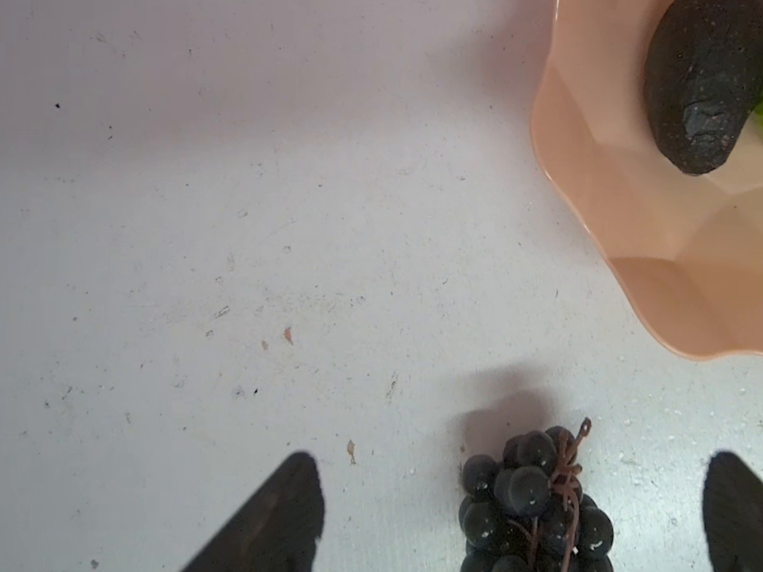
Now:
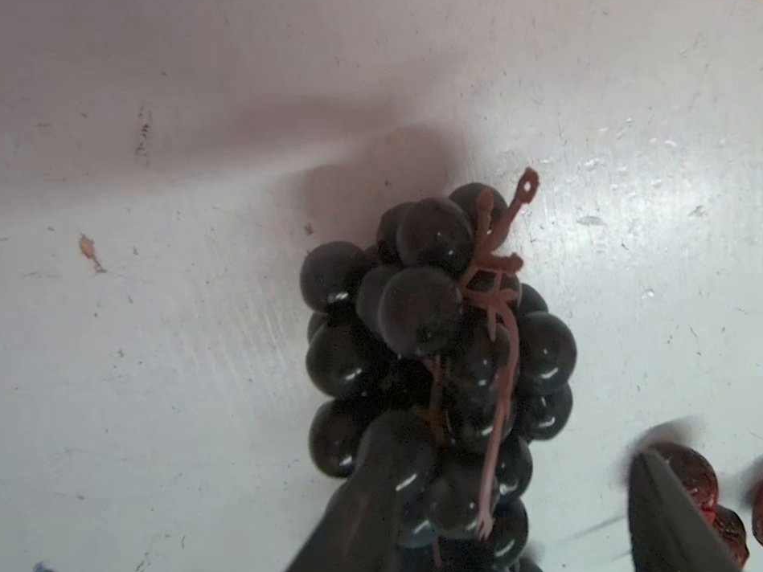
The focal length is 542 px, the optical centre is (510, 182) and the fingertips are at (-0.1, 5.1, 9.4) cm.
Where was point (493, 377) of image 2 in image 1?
[565, 533]
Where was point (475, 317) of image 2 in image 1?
[556, 499]
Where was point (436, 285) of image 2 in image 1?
[538, 475]
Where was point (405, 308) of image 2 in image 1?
[522, 486]
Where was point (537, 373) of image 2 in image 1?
[590, 543]
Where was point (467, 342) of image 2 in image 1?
[551, 513]
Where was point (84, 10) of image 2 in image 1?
[381, 324]
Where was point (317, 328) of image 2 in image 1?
[468, 505]
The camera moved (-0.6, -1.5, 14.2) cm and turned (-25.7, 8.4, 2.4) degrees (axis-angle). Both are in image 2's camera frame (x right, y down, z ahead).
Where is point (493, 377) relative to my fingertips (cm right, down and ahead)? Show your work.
Match in image 1: (565, 533)
Lens distortion: small, but non-square pixels can throw off triangulation
Estimated depth ≈ 11.7 cm
Right of the camera ≈ -0.4 cm
Down from the camera ≈ 4.0 cm
Offset = (right, down, depth) − fingertips = (-0.4, 4.0, 11.7) − (-0.1, 5.1, 9.4) = (-0.3, -1.1, 2.3) cm
Is that point where the fingertips would close? no
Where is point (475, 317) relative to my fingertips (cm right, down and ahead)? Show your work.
Match in image 1: (556, 499)
Lens distortion: small, but non-square pixels can throw off triangulation
Estimated depth ≈ 11.9 cm
Right of the camera ≈ -0.8 cm
Down from the camera ≈ 2.8 cm
Offset = (right, down, depth) − fingertips = (-0.8, 2.8, 11.9) − (-0.1, 5.1, 9.4) = (-0.7, -2.3, 2.5) cm
Is that point where the fingertips would close? no
